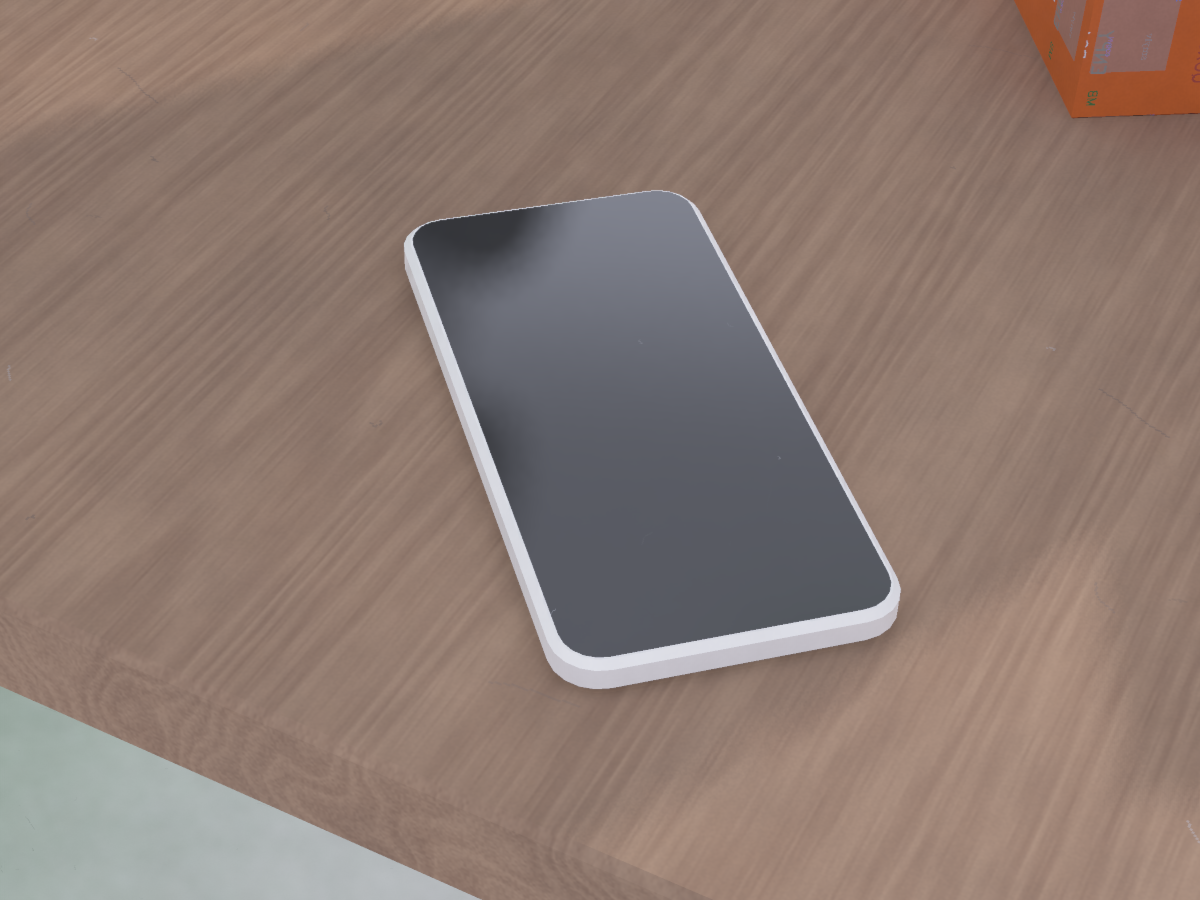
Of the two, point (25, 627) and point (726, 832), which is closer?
point (726, 832)

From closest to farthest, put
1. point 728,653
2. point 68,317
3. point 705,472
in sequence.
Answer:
point 728,653 < point 705,472 < point 68,317

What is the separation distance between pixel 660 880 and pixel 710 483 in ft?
0.31

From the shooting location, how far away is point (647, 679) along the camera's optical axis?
42.8 centimetres

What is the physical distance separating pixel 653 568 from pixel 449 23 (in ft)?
0.73

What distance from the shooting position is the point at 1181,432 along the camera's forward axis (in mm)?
491

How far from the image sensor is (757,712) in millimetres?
426

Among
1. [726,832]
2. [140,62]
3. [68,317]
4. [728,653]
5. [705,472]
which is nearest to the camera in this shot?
[726,832]

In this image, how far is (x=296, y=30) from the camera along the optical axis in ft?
1.98

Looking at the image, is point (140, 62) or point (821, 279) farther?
point (140, 62)

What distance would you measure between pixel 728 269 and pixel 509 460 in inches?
3.28

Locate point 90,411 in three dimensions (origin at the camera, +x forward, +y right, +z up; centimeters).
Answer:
(48.4, -10.9, 0.8)

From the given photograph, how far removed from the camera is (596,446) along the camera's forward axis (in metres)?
0.47

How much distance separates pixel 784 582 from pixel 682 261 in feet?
0.34

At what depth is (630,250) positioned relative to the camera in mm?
520

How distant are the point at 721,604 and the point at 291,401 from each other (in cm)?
11.2

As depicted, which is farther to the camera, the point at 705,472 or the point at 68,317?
the point at 68,317

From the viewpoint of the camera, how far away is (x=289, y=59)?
0.59m

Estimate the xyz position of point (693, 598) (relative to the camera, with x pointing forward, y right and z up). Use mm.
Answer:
(436, 18, -29)

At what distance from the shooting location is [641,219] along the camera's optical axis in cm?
52.9

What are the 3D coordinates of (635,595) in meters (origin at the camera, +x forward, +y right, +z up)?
(0.436, 0.007, -0.028)

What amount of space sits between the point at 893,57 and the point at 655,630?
232 mm

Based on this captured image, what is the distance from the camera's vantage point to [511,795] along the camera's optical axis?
0.41 m
